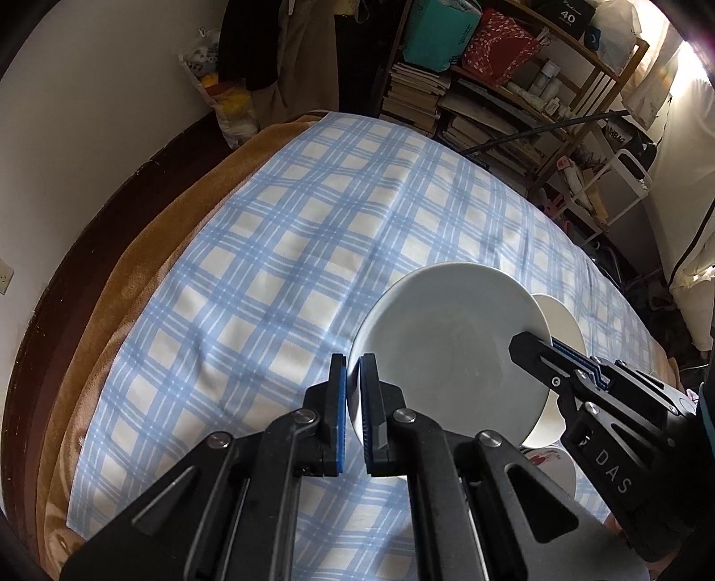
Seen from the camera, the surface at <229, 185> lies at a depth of 34.4 cm.
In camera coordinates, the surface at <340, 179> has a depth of 30.9 cm.
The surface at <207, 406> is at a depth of 19.6 cm.
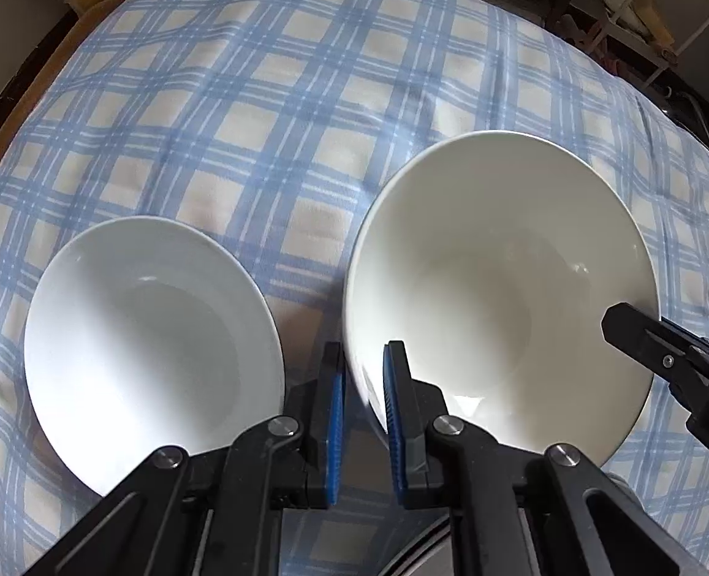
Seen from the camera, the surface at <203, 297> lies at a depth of 14.3 cm.
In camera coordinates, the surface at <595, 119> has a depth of 22.9 cm.
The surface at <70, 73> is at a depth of 20.9 cm.
